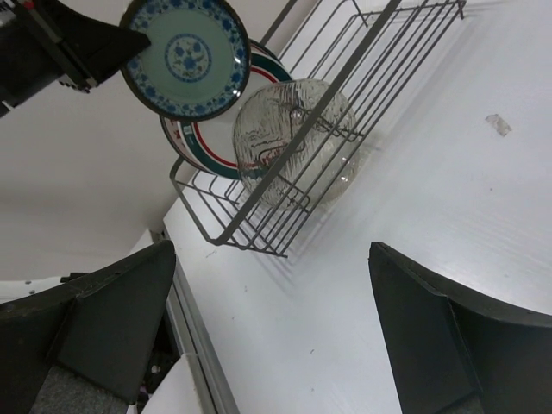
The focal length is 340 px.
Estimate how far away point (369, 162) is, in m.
0.40
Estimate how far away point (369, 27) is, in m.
0.53
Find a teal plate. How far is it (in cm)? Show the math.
Pixel: (191, 75)
Edge pixels: (130, 60), (249, 60)
Span in the image = 249 - 130 = 119 px
Physical span ≈ 13.5 cm
Depth = focal length × physical span / span in the image = 340 × 13.5 / 119 = 38.6 cm
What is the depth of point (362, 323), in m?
0.31
